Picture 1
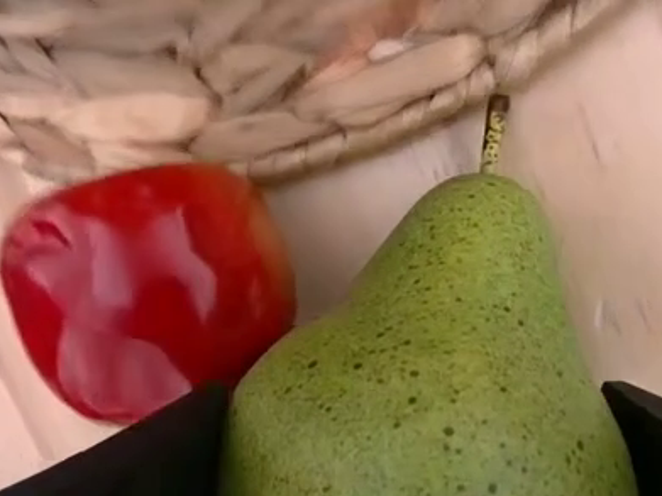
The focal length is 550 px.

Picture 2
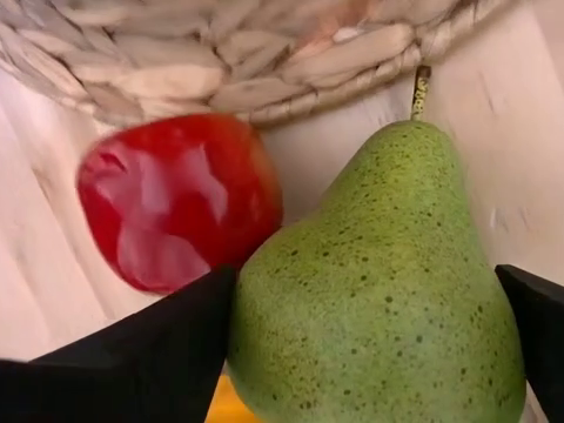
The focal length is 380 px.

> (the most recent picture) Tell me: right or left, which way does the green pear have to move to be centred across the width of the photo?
Left
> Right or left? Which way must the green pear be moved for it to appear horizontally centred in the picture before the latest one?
Left
